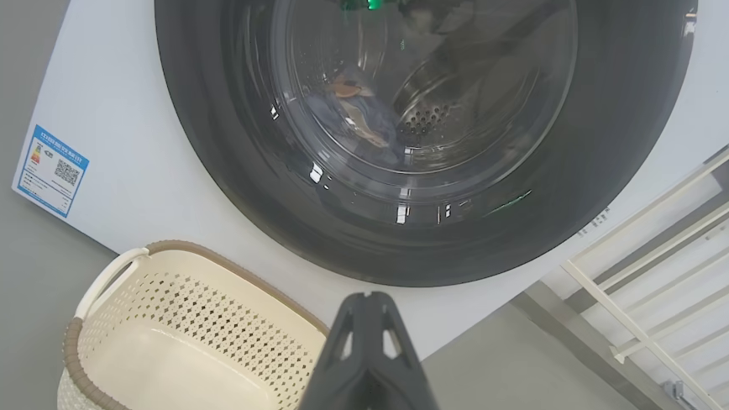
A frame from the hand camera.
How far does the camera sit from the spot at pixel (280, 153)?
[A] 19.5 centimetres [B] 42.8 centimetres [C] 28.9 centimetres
B
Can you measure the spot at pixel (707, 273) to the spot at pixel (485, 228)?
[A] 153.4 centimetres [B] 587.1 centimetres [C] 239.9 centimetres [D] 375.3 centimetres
A
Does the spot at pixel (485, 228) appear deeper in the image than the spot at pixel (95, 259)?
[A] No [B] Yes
A
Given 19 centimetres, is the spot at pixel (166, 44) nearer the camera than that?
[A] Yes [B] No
B
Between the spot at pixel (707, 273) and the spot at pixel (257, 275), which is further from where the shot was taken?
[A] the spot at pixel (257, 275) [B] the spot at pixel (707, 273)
B
